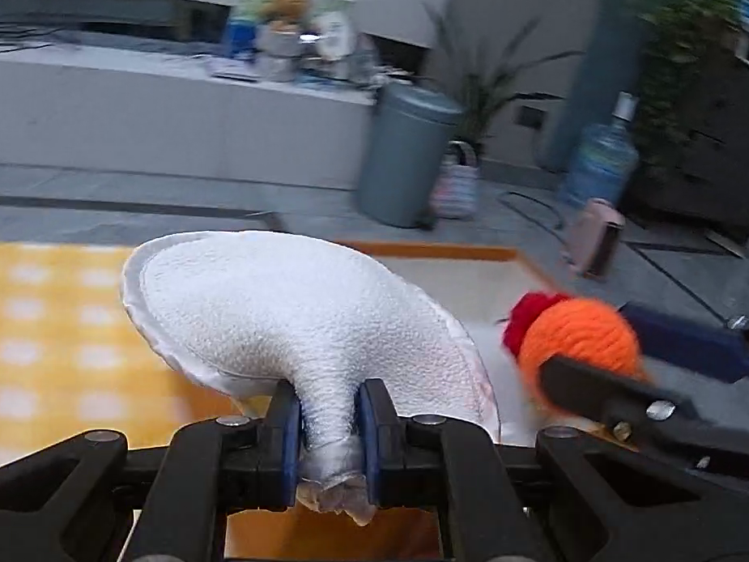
is the grey bin near (x=413, y=128) farther from the camera than the orange crochet ball near (x=584, y=329) or closer? one word please
farther

So to get the white terry cloth near (x=242, y=311) to the grey bin near (x=413, y=128), are we moving it closer to the camera or farther from the camera?
farther

Is the grey bin near (x=413, y=128) thinner than 10 centimetres in width?
no

To get to the white terry cloth near (x=242, y=311), must the grey bin near (x=413, y=128) move right or left in the picture?
left

Regarding the picture, is the white terry cloth near (x=242, y=311) down or up from the grey bin near (x=413, y=128)?
down

